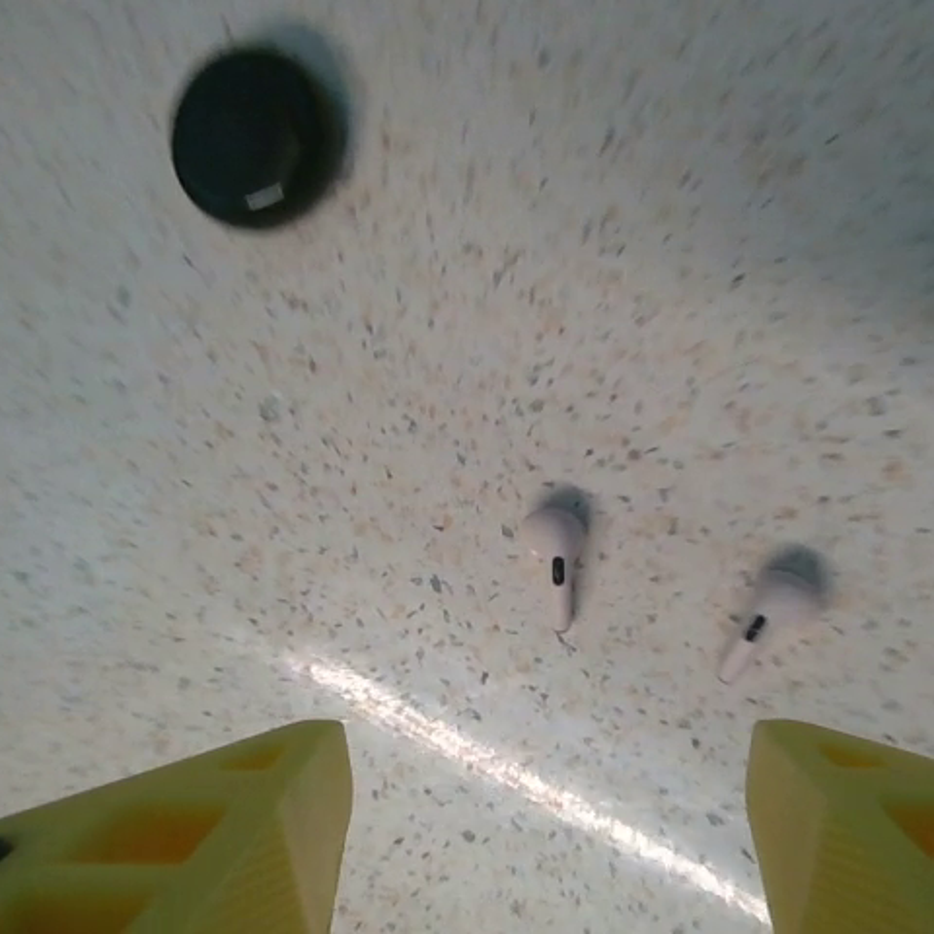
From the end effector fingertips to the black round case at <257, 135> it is 0.181 m.
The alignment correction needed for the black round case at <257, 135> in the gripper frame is 0.076 m left and 0.064 m up.
